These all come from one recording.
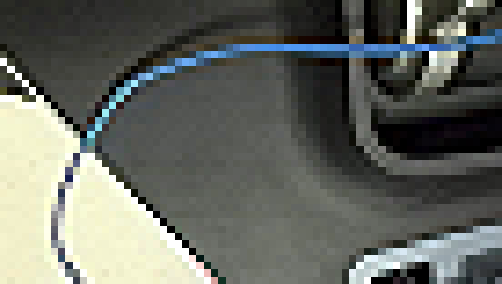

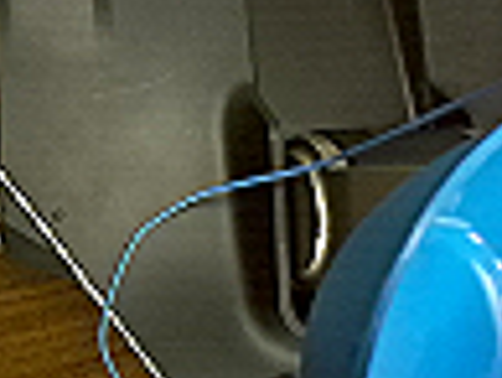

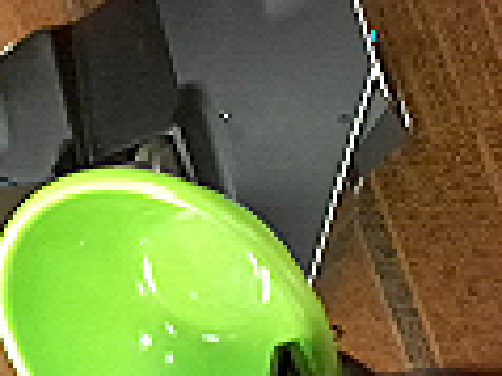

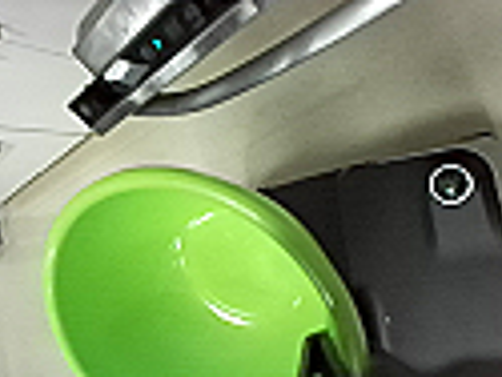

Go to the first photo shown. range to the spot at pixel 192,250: 38 cm
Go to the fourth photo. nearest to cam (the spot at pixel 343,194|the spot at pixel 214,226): The spot at pixel 214,226
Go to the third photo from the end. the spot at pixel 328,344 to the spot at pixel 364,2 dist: 48 cm
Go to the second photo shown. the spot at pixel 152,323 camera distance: 37 cm
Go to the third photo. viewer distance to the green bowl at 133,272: 17 cm
